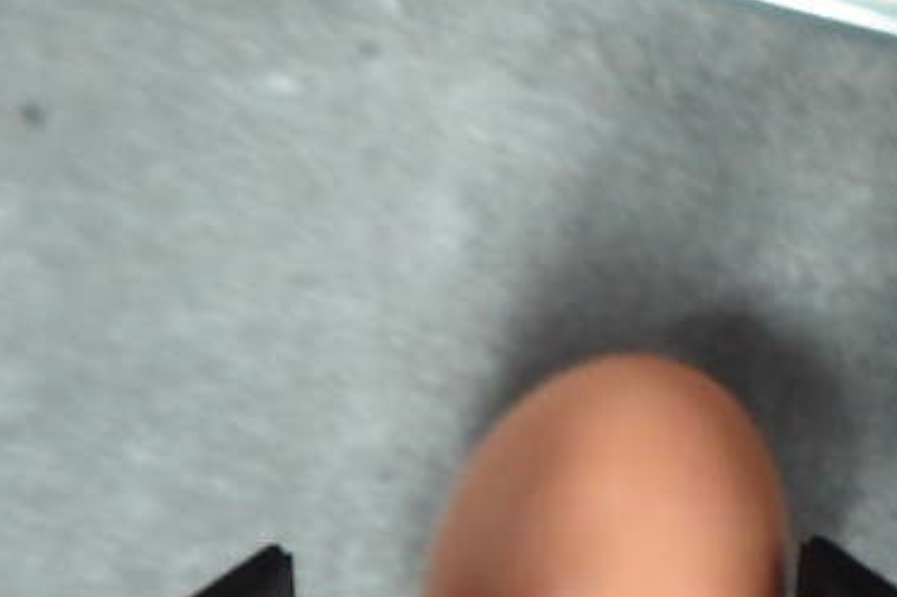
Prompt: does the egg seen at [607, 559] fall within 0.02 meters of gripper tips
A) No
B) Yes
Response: B) Yes

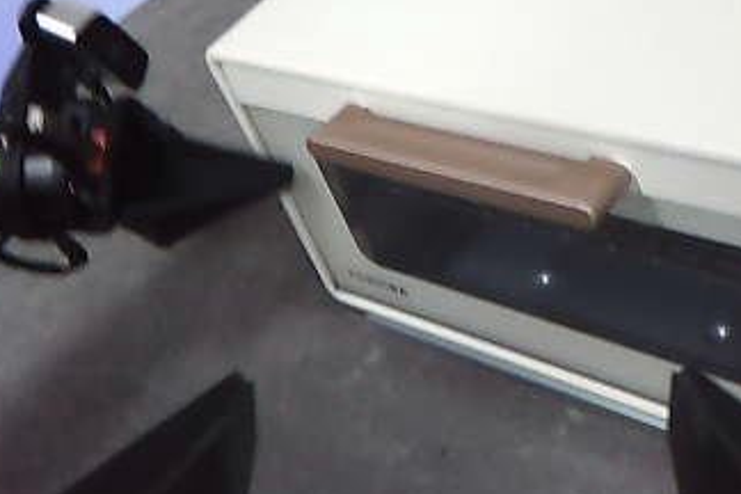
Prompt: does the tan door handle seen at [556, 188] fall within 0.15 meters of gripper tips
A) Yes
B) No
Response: B) No

